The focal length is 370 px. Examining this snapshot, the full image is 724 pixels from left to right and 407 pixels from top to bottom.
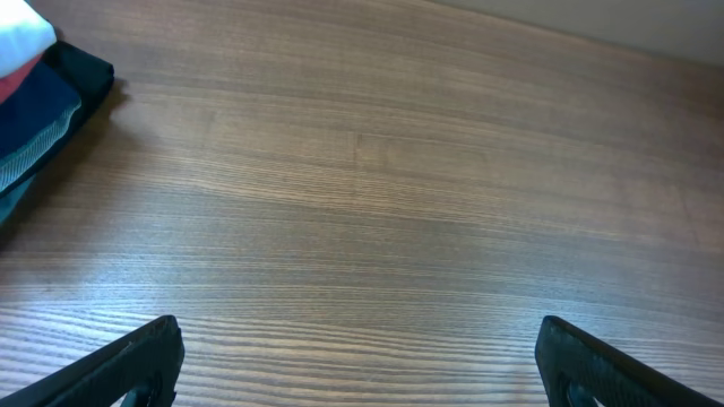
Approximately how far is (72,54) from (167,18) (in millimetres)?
128

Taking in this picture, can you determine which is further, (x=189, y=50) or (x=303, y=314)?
(x=189, y=50)

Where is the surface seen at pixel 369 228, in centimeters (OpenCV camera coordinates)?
(0.7, 2.6, 39.0)

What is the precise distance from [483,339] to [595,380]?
0.321 metres

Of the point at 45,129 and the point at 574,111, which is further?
the point at 574,111

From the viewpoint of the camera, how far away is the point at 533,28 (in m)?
0.606

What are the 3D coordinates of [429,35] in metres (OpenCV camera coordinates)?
(0.098, -0.249, 0.540)

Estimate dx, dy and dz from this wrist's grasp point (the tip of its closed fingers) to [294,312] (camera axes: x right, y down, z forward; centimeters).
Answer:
(-6.2, 6.6, 24.3)

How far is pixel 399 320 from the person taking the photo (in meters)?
0.357

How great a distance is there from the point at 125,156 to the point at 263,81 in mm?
171

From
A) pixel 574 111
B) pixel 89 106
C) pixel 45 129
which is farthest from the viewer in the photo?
pixel 574 111

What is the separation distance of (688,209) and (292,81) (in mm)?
572

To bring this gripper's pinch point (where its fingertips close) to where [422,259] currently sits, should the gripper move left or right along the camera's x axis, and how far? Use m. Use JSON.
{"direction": "right", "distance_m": 0.064}

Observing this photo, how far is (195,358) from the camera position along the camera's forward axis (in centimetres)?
30.5

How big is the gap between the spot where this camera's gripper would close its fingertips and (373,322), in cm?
26.8

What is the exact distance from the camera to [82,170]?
1.141 ft

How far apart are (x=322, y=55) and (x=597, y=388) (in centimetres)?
47.5

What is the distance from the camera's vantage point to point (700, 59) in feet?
2.205

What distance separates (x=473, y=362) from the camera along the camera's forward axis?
356mm

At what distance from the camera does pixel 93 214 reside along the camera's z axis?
334mm

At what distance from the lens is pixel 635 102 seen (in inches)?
23.12

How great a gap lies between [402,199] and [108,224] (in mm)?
290

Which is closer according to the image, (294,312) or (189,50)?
(294,312)

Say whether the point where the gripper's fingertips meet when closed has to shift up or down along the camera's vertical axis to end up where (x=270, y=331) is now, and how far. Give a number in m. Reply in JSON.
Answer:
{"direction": "down", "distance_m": 0.080}

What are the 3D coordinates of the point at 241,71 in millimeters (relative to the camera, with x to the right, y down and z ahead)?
(-145, -159, 437)

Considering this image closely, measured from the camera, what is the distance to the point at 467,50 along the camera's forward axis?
54.6 cm

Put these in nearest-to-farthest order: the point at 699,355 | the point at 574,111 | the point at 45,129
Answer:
the point at 45,129 < the point at 699,355 < the point at 574,111
